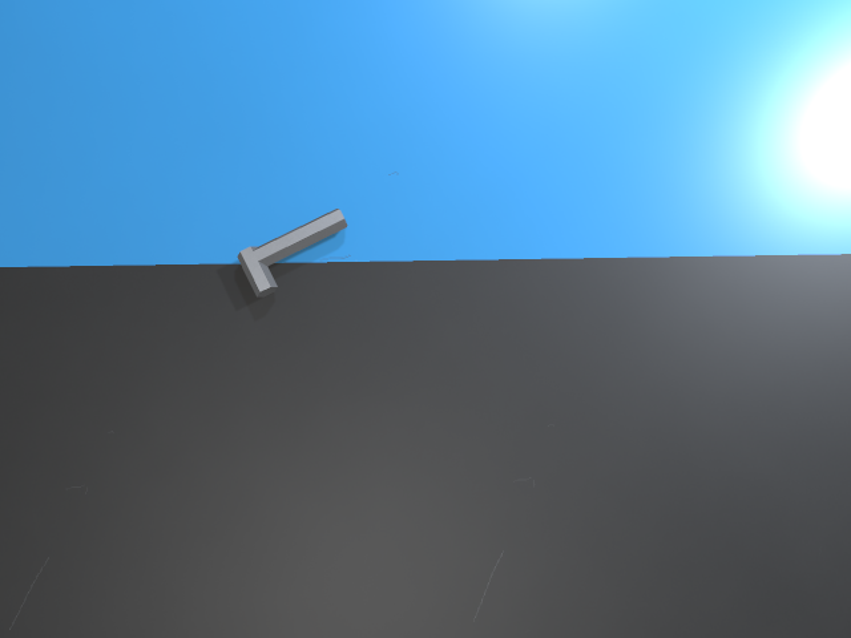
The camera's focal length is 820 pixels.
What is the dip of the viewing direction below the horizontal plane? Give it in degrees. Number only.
77
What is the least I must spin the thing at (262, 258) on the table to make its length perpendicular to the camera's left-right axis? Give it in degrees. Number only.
62
